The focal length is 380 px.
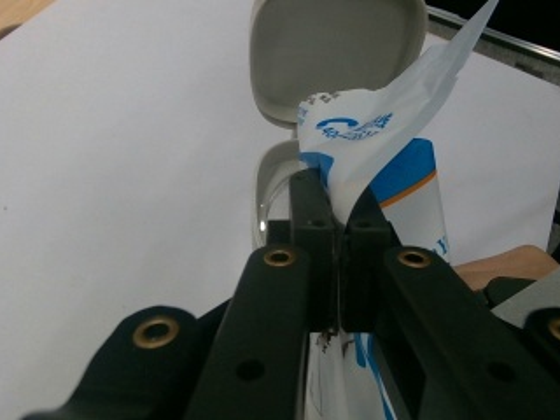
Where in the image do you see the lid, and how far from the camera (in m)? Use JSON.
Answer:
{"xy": [335, 48], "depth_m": 0.168}

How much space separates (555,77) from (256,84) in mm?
1535

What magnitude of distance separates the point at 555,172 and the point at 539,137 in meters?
0.04

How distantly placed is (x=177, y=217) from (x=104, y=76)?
0.529 ft

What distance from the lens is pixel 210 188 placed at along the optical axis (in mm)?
300

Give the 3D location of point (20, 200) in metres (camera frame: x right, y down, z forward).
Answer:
(-0.191, -0.007, 0.289)

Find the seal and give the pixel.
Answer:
[392,112]

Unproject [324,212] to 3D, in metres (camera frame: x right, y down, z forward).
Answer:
(0.011, 0.001, 0.093)

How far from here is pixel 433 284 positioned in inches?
2.71

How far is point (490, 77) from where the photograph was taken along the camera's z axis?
0.37 meters

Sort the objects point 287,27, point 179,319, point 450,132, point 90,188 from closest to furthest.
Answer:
point 179,319 → point 287,27 → point 90,188 → point 450,132

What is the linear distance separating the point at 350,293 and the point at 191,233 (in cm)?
21.1

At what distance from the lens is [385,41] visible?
16.8 cm

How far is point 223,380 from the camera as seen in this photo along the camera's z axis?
51 mm

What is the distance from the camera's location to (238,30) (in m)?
0.38

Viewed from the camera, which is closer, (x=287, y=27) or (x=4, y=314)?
(x=287, y=27)

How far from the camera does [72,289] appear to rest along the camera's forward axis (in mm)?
261

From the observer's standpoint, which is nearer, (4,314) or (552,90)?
(4,314)

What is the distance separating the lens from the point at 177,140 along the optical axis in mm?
319
